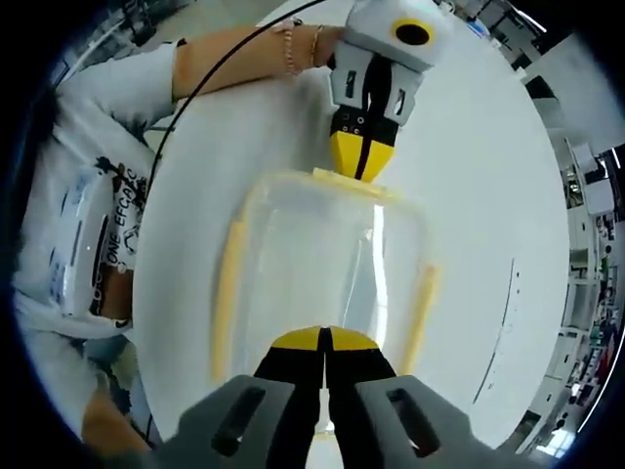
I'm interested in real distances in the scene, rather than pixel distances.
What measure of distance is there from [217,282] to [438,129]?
371 mm

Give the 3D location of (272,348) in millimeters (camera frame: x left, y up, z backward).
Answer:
(23, -50, -81)

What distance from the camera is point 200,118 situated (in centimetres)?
20.1

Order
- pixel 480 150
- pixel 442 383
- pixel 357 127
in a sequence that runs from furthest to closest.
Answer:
pixel 480 150 → pixel 442 383 → pixel 357 127

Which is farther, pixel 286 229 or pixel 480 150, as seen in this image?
pixel 480 150

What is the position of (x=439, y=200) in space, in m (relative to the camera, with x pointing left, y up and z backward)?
(-0.154, 0.049, -0.240)

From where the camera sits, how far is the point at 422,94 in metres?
0.263

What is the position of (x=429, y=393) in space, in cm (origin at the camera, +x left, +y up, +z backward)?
(-3.4, -5.1, -4.6)

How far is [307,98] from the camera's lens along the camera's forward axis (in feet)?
0.741

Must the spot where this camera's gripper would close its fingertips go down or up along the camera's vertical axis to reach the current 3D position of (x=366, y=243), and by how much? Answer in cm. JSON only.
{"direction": "up", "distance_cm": 4.9}

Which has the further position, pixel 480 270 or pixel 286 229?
pixel 480 270

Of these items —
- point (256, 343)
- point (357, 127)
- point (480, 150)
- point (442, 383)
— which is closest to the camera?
point (357, 127)

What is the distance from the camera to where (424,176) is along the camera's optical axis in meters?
0.240

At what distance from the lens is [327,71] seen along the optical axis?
0.237 meters

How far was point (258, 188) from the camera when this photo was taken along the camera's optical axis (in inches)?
8.07

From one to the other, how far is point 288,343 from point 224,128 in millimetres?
243

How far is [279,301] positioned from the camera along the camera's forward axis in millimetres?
197

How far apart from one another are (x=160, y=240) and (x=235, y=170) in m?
0.121

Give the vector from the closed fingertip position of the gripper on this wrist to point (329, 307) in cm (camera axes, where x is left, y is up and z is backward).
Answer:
(0.6, -1.6, -7.6)

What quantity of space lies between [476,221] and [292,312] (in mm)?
285

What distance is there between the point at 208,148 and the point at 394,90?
207 mm

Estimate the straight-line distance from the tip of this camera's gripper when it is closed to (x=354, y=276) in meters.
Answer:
0.087

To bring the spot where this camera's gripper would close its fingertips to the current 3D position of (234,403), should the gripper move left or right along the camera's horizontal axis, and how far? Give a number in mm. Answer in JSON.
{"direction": "left", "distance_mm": 38}

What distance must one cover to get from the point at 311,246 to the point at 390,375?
0.156 metres

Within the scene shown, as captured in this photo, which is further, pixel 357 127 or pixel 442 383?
pixel 442 383

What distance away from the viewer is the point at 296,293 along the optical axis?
7.89 inches

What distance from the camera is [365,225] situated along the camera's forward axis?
219 millimetres
